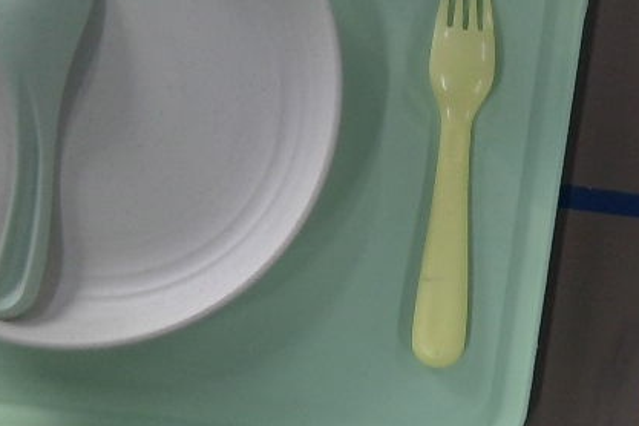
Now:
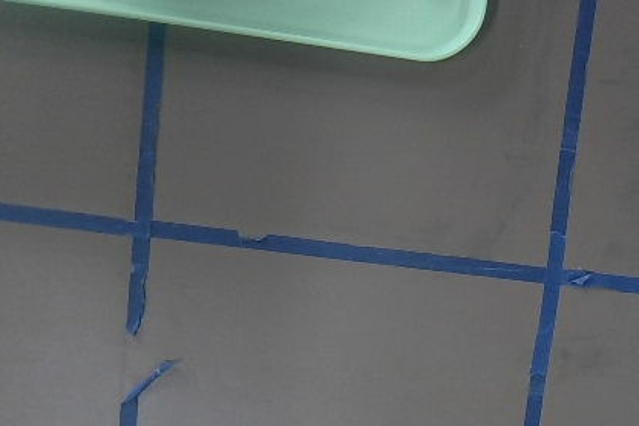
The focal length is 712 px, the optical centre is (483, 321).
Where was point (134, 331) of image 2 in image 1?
out of view
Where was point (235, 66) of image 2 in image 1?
out of view
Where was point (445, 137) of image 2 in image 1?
out of view
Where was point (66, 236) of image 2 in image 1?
out of view
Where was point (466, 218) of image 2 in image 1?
out of view
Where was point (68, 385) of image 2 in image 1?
out of view
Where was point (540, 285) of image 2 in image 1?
out of view
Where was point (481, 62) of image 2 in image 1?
out of view
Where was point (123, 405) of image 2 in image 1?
out of view
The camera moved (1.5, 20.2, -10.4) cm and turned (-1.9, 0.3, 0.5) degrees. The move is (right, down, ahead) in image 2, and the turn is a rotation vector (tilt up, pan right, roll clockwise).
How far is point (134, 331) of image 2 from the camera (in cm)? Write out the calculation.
Match in image 1: out of view, so can't triangulate
Estimated depth ≈ 41.8 cm
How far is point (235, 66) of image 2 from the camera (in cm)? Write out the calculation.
Match in image 1: out of view, so can't triangulate
Estimated depth ≈ 40.4 cm
